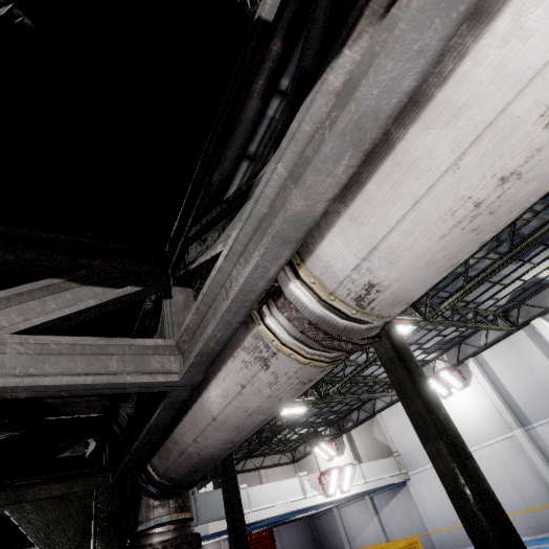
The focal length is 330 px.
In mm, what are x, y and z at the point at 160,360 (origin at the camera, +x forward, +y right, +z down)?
(1465, -510, 381)

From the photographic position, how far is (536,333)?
56.4ft

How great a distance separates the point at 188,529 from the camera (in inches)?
97.8

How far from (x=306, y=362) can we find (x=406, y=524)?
27160mm

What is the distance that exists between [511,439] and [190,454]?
2126cm

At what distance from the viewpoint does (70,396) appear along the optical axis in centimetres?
290

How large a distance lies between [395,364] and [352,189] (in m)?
5.47

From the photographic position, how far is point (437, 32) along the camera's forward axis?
24.3 inches

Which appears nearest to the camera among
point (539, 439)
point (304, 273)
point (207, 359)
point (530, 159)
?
point (530, 159)

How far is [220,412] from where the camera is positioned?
5.06 feet

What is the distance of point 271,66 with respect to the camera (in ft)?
3.73

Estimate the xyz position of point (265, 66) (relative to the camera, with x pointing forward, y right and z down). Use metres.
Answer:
(1.13, -0.03, -0.70)

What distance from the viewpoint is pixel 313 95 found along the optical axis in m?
0.82

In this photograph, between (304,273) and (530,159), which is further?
(304,273)

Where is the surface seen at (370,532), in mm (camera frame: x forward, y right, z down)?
(23887, 6714, 18216)

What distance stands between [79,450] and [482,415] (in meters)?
20.9

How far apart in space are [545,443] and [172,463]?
2076 cm

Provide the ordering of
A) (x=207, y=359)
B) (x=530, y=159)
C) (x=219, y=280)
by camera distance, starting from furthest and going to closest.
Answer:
(x=207, y=359)
(x=219, y=280)
(x=530, y=159)

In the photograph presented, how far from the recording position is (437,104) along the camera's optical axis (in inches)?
28.3

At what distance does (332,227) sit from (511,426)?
21.6 m

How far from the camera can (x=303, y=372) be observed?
4.16 feet

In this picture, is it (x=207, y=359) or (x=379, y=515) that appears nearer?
(x=207, y=359)

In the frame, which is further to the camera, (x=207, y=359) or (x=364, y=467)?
(x=364, y=467)
